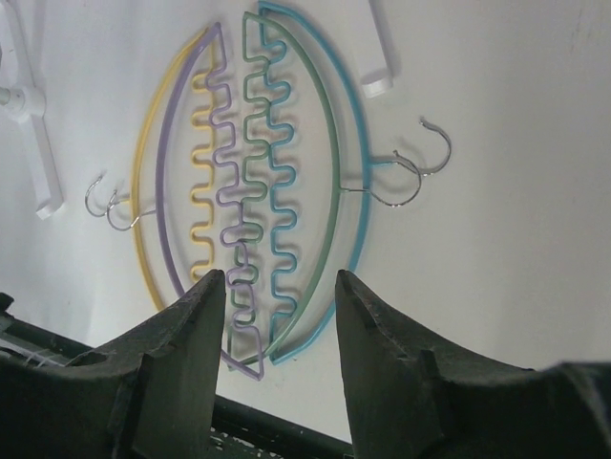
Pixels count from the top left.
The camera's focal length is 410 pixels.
does the camera sit more than 400 millimetres from the spot at (115, 225)
Answer in JSON.
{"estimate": true}
I'd like the distance from the camera to the spot at (364, 206). Measure in millimetres. Answer in JSON.
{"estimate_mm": 428}
Along the optical axis, what's the offset from the spot at (350, 295) to the spot at (256, 280) (millimetres)? Answer in JSON.
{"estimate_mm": 349}
Tell me how far into the scene the spot at (86, 243) sits, measured from the camera. Measure in millimetres. Answer in JSON.
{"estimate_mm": 567}
Which is closer: the spot at (273, 40), the spot at (131, 344)? Answer in JSON.
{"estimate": "spot at (131, 344)"}
Estimate how far the spot at (273, 40) lies from the spot at (350, 295) in the physical scene. Measure in millimetres. Answer in JSON.
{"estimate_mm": 428}
I'm wondering how far the spot at (256, 280) is from the spot at (364, 206). Measure in millimetres. Answer in JSON.
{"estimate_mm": 147}
